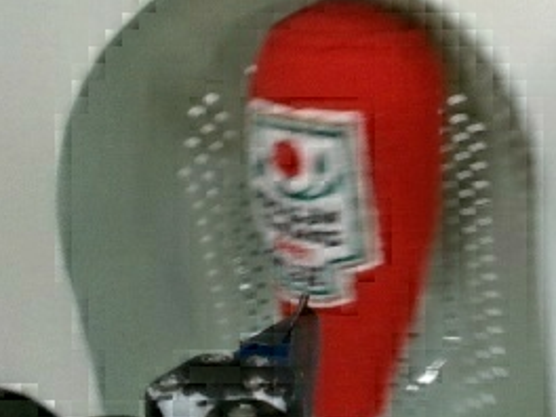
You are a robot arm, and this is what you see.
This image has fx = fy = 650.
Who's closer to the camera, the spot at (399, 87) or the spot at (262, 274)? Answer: The spot at (399, 87) is closer to the camera.
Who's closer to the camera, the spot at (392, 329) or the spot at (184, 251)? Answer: The spot at (392, 329) is closer to the camera.
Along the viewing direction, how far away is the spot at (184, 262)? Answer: It's about 11.7 inches away.
